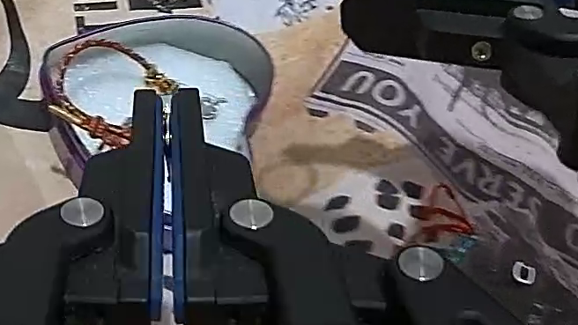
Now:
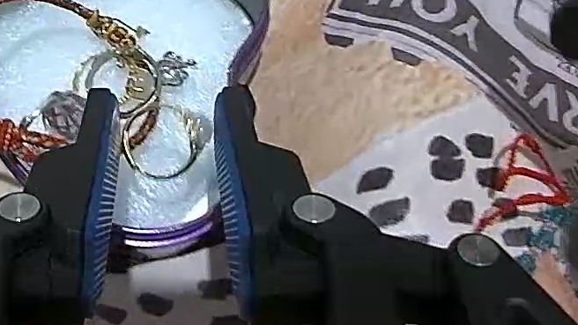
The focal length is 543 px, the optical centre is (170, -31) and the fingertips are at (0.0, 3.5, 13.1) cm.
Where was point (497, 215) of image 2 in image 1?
[421, 237]
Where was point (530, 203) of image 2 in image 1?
[447, 232]
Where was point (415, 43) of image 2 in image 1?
[372, 118]
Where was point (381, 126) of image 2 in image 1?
[343, 169]
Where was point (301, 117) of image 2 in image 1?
[285, 163]
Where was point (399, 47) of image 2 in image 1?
[360, 120]
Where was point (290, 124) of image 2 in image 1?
[277, 169]
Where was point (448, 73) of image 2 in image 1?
[394, 140]
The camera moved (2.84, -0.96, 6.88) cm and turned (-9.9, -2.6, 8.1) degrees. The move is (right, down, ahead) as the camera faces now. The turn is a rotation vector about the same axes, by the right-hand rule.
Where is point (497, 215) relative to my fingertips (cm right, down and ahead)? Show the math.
Match in image 1: (421, 237)
Lens distortion: noticeable, but triangulation still works here
Without the rotation = (421, 237) rotated by (9.9, 2.6, -8.1) degrees = (463, 96)
Parallax in y = 96 - 215 = -119 px
Pixels from centre = 96 - (-31) = 127 px
Depth = (focal length × move down - pixels from centre × move ahead) / parallax = (543 × (-0.96) - 127 × 6.88) / (-119) = (-521.28 - 873.76) / (-119) = -1395.04 / (-119) = 11.7 cm
Right of the camera ≈ 8.9 cm
Down from the camera ≈ 6.7 cm
From the fingertips = (right, down, depth) - fingertips = (8.9, 6.7, 11.7) - (0.0, 3.5, 13.1) = (8.9, 3.2, -1.4) cm
Would closing now pinch that exact spot? no
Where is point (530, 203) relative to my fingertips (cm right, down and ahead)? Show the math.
Match in image 1: (447, 232)
Lens distortion: noticeable, but triangulation still works here
Without the rotation = (447, 232) rotated by (9.9, 2.6, -8.1) degrees = (488, 89)
Parallax in y = 89 - 203 = -114 px
Pixels from centre = 89 - (-31) = 120 px
Depth = (focal length × move down - pixels from centre × move ahead) / parallax = (543 × (-0.96) - 120 × 6.88) / (-114) = (-521.28 - 825.6) / (-114) = -1346.88 / (-114) = 11.8 cm
Right of the camera ≈ 10.2 cm
Down from the camera ≈ 6.7 cm
From the fingertips = (right, down, depth) - fingertips = (10.2, 6.7, 11.8) - (0.0, 3.5, 13.1) = (10.2, 3.2, -1.3) cm
Would closing now pinch that exact spot? no
